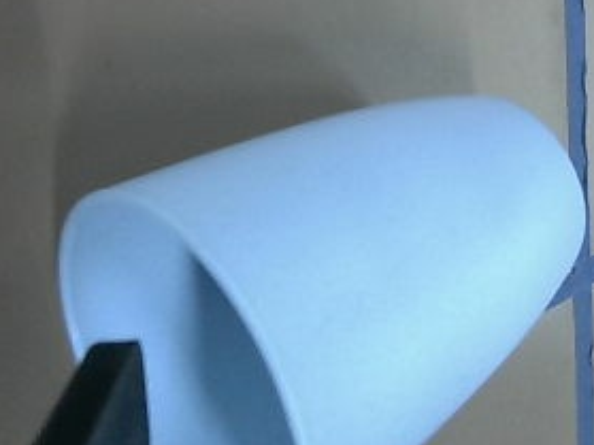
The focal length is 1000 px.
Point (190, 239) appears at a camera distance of 17.8 cm.
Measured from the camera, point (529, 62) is 30.4 cm away.
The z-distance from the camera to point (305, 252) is 18.5 cm.
